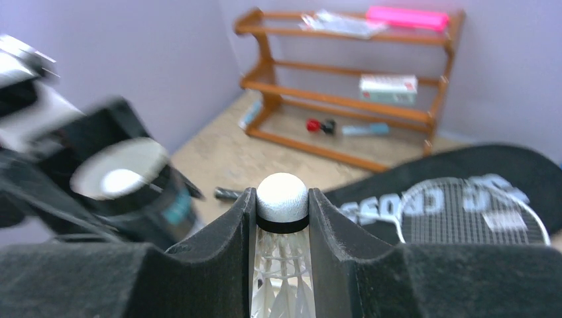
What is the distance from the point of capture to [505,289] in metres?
0.031

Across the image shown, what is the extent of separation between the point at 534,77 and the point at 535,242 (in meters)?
0.302

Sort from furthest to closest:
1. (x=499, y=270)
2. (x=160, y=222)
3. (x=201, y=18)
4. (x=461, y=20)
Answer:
(x=201, y=18) > (x=461, y=20) > (x=160, y=222) > (x=499, y=270)

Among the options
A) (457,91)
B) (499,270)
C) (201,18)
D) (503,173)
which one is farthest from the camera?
(201,18)

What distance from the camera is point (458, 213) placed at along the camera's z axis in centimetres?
55.9

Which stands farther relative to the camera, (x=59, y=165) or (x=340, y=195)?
(x=340, y=195)

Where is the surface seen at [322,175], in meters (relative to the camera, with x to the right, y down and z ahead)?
(0.088, 0.028, 0.710)

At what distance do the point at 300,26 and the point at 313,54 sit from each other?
0.307 feet

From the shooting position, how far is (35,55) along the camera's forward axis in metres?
0.222

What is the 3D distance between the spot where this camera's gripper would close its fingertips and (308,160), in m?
0.609

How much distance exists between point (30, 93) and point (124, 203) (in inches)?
4.77

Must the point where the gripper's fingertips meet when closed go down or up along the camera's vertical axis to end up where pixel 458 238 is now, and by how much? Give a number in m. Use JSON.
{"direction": "down", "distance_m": 0.122}

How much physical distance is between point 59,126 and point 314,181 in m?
0.534

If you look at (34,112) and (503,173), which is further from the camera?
(503,173)

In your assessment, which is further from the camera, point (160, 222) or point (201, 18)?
point (201, 18)

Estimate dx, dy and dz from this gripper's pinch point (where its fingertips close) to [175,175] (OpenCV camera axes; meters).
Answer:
(-0.089, -0.006, 0.085)

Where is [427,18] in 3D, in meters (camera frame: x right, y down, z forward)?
(0.257, -0.265, 0.520)

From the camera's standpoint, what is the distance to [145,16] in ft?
2.411

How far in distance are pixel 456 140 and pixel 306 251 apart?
2.320ft

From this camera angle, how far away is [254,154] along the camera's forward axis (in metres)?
0.813

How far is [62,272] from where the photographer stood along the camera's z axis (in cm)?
3.2

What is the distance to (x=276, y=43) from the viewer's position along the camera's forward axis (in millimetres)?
824

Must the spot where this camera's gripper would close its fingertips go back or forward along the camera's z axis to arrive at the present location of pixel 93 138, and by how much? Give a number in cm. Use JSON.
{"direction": "forward", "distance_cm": 10.9}

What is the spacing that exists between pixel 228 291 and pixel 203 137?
2.925 ft

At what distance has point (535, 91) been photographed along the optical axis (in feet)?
1.791

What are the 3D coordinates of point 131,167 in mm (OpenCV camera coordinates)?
(-118, 3, 218)

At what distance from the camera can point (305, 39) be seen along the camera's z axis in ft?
2.486
